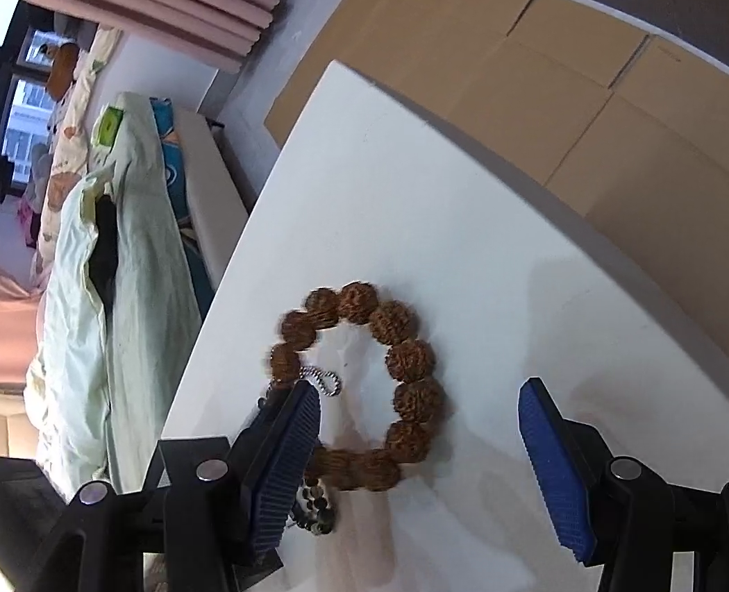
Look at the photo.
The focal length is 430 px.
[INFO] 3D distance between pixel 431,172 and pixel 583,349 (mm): 104
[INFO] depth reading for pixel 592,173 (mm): 542
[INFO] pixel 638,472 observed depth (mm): 67
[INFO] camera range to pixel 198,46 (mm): 1303
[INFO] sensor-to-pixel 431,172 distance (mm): 188
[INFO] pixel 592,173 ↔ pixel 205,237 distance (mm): 765
